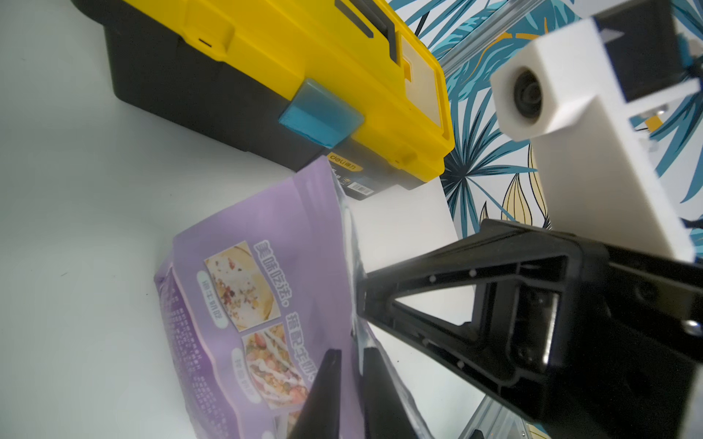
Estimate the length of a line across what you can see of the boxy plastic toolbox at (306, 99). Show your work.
True span ≈ 37.1 cm
Edges: (121, 99), (447, 99)
Span in the image = 447 − 121 = 326 px
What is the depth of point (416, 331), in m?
0.110
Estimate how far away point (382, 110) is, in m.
0.244
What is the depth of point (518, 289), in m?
0.102
